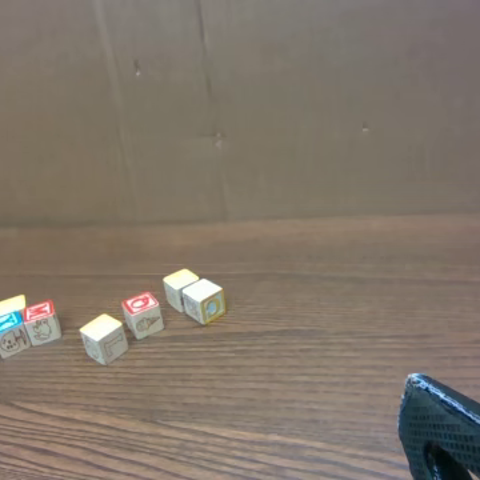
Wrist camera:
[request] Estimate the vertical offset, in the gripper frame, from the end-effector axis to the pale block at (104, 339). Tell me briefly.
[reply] Go 173 millimeters down.
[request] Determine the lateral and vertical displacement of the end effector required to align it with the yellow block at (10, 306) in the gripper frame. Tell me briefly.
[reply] It's 194 millimeters left and 187 millimeters down.
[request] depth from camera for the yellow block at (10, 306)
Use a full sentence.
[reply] The distance from the camera to the yellow block at (10, 306) is 463 millimeters.
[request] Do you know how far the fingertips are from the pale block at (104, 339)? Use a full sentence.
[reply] The straight-line distance between the gripper tips and the pale block at (104, 339) is 310 millimeters.
